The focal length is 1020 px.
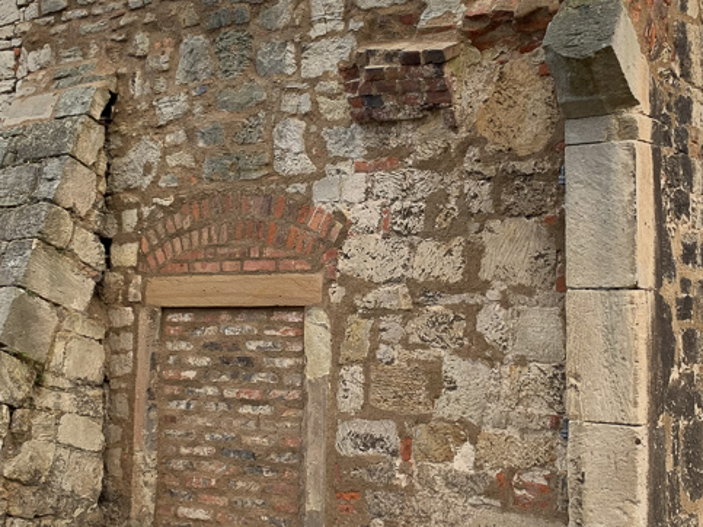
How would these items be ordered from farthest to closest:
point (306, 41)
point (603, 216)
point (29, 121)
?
point (29, 121) > point (306, 41) > point (603, 216)

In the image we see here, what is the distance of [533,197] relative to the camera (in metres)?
4.42

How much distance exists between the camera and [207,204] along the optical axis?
18.3ft

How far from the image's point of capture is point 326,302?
5044mm

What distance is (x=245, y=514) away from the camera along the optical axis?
5.31 meters

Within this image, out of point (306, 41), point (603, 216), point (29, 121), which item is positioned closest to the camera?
point (603, 216)

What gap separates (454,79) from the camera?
4.69 m

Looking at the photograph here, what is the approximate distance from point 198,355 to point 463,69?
215cm

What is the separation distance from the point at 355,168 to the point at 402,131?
0.31 m

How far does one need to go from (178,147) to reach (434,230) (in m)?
1.78

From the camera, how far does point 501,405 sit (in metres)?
4.45

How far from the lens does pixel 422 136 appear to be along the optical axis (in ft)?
15.7

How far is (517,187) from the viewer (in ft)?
14.7

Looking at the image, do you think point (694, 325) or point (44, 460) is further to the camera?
point (44, 460)

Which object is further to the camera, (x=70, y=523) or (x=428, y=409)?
(x=70, y=523)

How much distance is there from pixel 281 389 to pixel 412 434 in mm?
829

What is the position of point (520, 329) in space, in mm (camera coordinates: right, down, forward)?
(735, 286, 4413)

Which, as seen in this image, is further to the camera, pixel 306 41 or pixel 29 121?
pixel 29 121

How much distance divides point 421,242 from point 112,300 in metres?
2.12

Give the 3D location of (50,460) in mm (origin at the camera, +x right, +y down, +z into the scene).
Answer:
(-1623, 1061, 5624)

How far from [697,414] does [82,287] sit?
3400mm

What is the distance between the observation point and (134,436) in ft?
19.0

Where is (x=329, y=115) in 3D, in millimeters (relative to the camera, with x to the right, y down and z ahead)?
(-108, -745, 5113)
